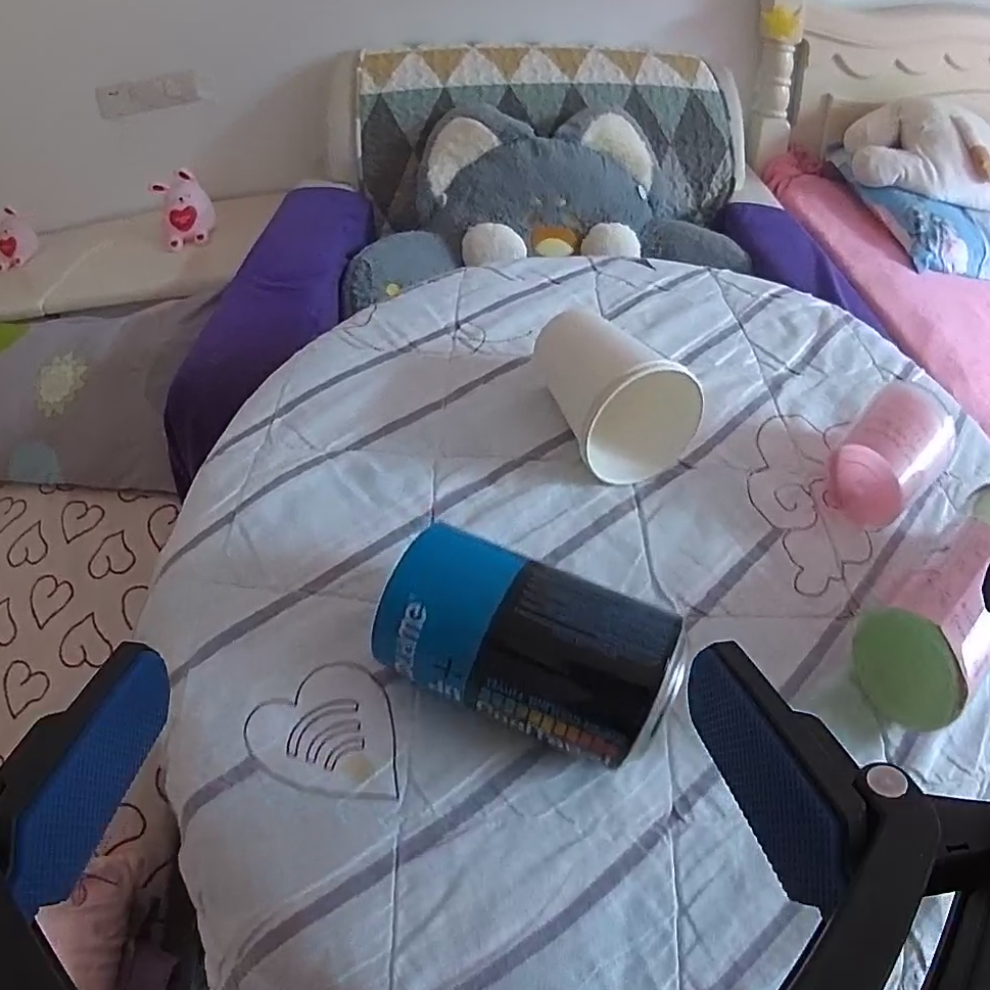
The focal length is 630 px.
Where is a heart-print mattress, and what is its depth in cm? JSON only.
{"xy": [577, 935], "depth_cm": 18.3}
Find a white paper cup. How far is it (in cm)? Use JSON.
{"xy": [633, 409], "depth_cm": 32.1}
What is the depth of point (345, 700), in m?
0.262
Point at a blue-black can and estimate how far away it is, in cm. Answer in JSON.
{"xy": [571, 662], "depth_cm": 20.8}
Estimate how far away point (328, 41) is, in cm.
105.5
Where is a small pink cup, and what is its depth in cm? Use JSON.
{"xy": [895, 451], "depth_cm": 26.8}
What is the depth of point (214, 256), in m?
1.128
